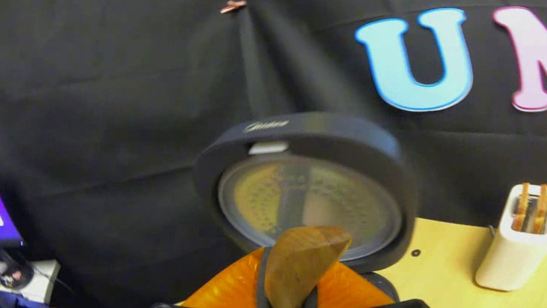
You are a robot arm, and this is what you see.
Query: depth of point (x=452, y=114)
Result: 22.3in.
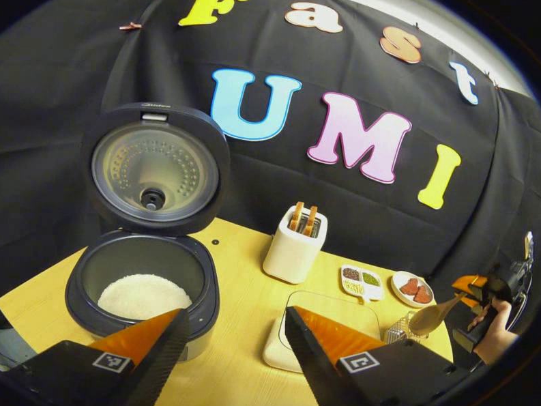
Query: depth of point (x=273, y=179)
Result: 31.7in.
